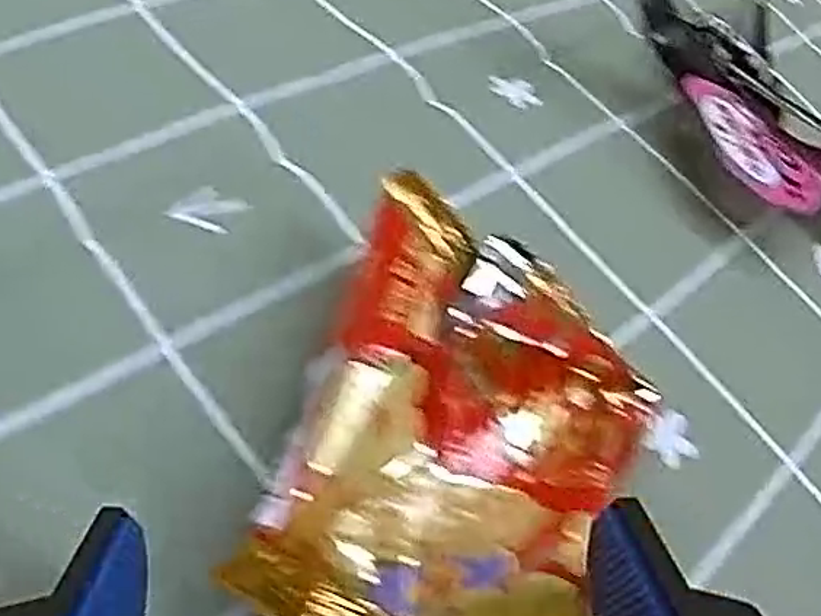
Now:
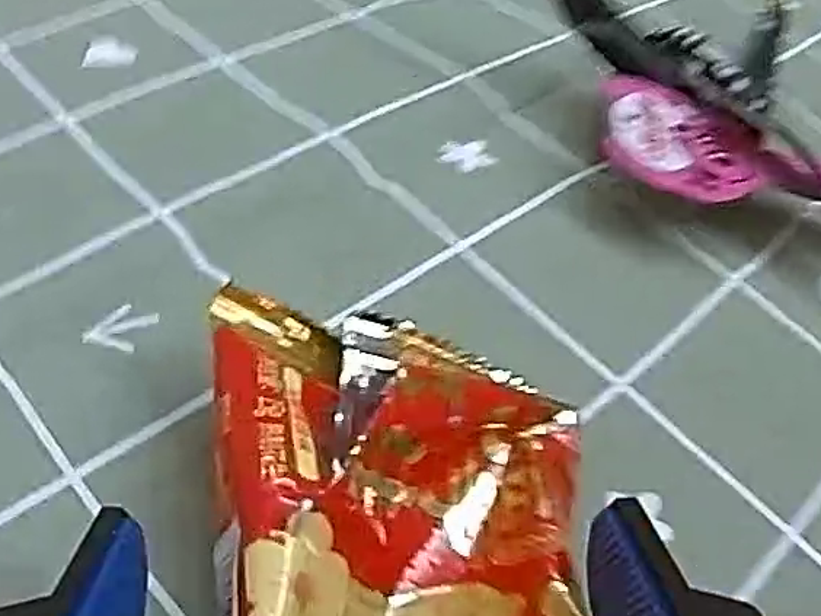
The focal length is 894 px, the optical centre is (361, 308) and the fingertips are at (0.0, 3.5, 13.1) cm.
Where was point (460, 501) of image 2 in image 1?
[535, 415]
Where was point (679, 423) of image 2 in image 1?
[699, 355]
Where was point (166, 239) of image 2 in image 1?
[247, 132]
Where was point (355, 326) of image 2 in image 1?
[495, 244]
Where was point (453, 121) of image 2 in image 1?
[500, 58]
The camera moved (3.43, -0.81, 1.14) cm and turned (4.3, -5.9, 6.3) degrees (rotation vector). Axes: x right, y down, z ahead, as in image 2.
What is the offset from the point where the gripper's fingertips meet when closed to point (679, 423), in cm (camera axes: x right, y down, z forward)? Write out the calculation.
Match in image 1: (699, 355)
Lens distortion: large, but it mostly cancels out here
Without the rotation = (699, 355) rotated by (-4.3, 5.9, -6.3) degrees = (818, 382)
Parallax in x = 818 - 679 = 139 px
Pixels from centre = 818 - 361 = 457 px
Depth = (focal length * move right - pixels from centre * move ahead) / parallax = (894 * 3.43 - 457 * 1.14) / 139 = (3066.42 - 520.98) / 139 = 2545.44 / 139 = 18.3 cm
Right of the camera ~ 6.8 cm
Down from the camera ~ 2.5 cm
Offset = (right, down, depth) - fingertips = (6.8, 2.5, 18.3) - (0.0, 3.5, 13.1) = (6.8, -1.0, 5.2) cm
Would closing now pinch that exact spot? no
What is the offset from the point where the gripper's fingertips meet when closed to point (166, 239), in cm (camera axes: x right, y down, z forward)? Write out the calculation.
Match in image 1: (247, 132)
Lens distortion: small
Without the rotation = (247, 132) rotated by (-4.3, 5.9, -6.3) degrees = (326, 210)
Parallax in x = 326 - 166 = 160 px
Pixels from centre = 326 - 361 = -35 px
Depth = (focal length * move right - pixels from centre * move ahead) / parallax = (894 * 3.43 - (-35) * 1.14) / 160 = (3066.42 - (-39.9)) / 160 = 3106.32 / 160 = 19.4 cm
Right of the camera = (x - centre x) * depth / focal length = (166 - 361) * 19.4 / 894 = -4.2 cm
Down from the camera = (y - centre y) * depth / focal length = (239 - 308) * 19.4 / 894 = -1.5 cm
Offset = (right, down, depth) - fingertips = (-4.2, -1.5, 19.4) - (0.0, 3.5, 13.1) = (-4.2, -5.0, 6.3) cm
Would closing now pinch that exact spot? no
